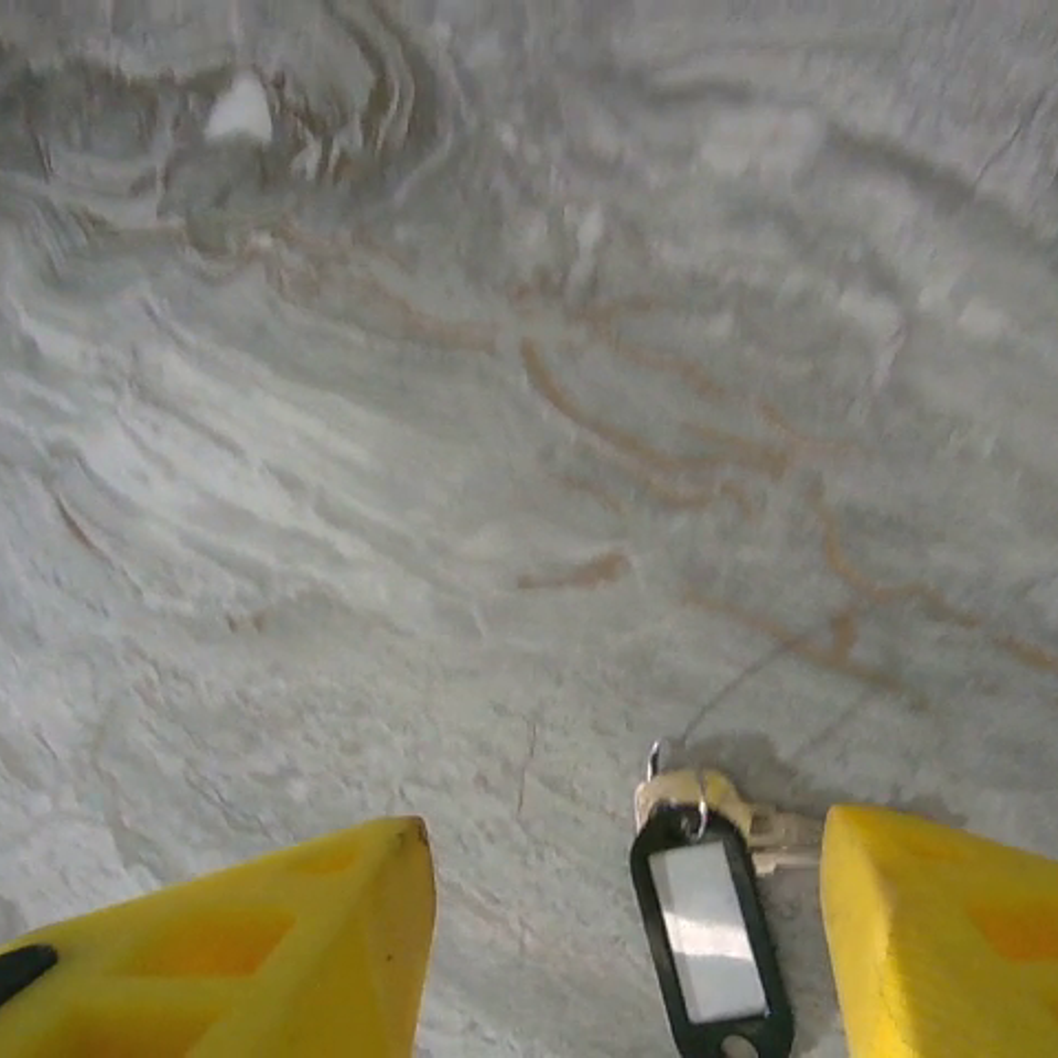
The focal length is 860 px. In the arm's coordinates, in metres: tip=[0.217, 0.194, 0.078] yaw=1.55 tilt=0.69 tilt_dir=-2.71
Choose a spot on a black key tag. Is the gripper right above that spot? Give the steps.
Black key tag: at (691, 860)
Where the gripper would land: (753, 783)
Gap right in the image: about -0.012 m
Gap up in the image: about -0.014 m
Image right, in the arm's axes = (cos(yaw), sin(yaw)) = (cos(1.55), sin(1.55)) = (0.021, 1.000)
Image up, in the arm's axes = (-sin(yaw), cos(yaw)) = (-1.000, 0.021)
Move = gap right * image right + gap up * image up = -0.012 * (0.021, 1.000) + (-0.014) * (-1.000, 0.021) = (0.014, -0.012) m
Goal = tip + move = (0.217, 0.194) + (0.014, -0.012) = (0.231, 0.182) m
Distance to move = sqrt(0.014^2 + (-0.012)^2) = 0.018 m
Lined up (within 0.02 m)? 0.018 < 0.02, so yes
